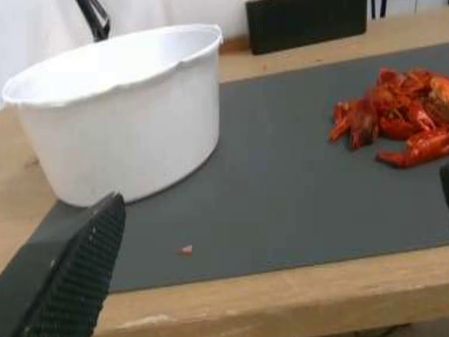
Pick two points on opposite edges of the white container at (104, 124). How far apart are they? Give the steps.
True size ≈ 18.9 cm
Endpoints: (31, 146), (219, 90)
Size in the image = √((219 − 31)² + (146 − 90)²) = 196 px
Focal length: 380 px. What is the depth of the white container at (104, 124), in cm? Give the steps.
Depth = focal length × true size ÷ size in the image = 380 × 18.9 ÷ 196 = 36.6 cm
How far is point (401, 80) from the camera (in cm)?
44.6
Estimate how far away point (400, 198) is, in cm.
31.0
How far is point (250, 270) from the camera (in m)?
0.27
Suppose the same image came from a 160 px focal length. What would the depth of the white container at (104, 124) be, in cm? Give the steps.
Depth = focal length × true size ÷ size in the image = 160 × 18.9 ÷ 196 = 15.4 cm
